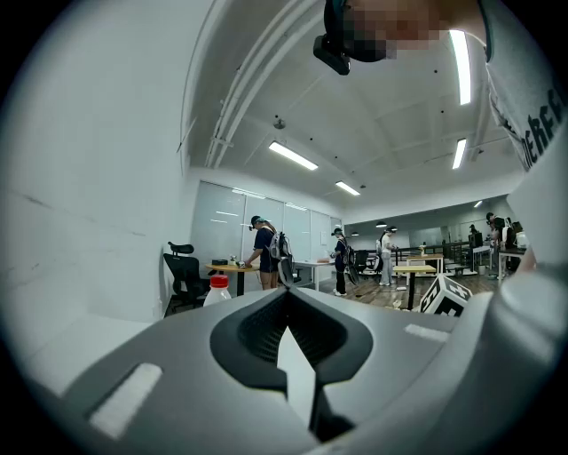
1. I need the depth offset of the point at (260, 116) relative to the point at (170, 170), please.
3.7 feet
2. I need the depth offset of the point at (396, 282) relative to the point at (379, 114), please.
3.3 feet
3. I need the depth offset of the point at (290, 181) relative to the point at (169, 171), please.
9.3 feet
4. From this vantage point, how far off is the point at (385, 195)?
14.5 feet
5. Using depth, how far is the point at (170, 170) from the point at (396, 282)?
17.5 feet
6. What's the 3D distance the point at (385, 195) to the point at (169, 171)?
20.1 feet
